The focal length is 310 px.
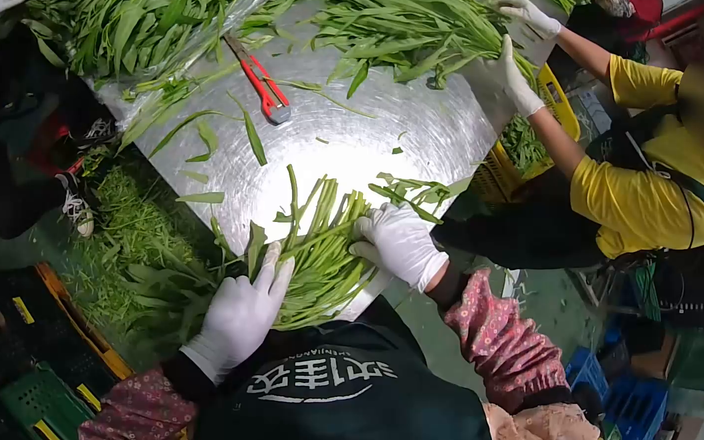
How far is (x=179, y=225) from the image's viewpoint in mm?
906

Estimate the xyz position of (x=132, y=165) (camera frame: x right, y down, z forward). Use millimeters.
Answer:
(-785, -195, 872)

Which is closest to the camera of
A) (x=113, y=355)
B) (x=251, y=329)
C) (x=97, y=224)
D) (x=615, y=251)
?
(x=251, y=329)

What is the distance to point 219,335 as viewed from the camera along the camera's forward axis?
30.0 cm

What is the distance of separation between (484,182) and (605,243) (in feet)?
1.94

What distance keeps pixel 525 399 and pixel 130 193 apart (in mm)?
1210

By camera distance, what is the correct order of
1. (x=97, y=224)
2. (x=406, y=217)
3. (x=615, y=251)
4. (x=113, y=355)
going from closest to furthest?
(x=406, y=217), (x=615, y=251), (x=97, y=224), (x=113, y=355)

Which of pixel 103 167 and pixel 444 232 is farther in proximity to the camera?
pixel 444 232

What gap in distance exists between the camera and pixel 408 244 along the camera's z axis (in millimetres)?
362

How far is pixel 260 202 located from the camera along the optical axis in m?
0.44

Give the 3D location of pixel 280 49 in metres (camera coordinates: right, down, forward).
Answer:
(-0.122, -0.298, 0.462)

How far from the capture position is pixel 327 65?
485 mm

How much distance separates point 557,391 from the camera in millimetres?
246

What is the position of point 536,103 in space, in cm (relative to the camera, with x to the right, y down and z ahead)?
(35.3, -21.7, 47.0)

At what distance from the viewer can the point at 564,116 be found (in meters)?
1.02

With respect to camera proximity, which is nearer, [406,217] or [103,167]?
[406,217]

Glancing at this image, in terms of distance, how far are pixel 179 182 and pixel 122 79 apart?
0.729ft

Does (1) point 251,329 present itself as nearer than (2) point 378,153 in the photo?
Yes

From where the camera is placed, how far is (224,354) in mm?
292

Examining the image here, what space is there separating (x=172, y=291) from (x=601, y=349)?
10.203 feet

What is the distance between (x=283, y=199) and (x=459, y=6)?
463mm

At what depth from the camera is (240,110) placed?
0.44m

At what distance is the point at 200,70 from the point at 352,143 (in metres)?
0.29
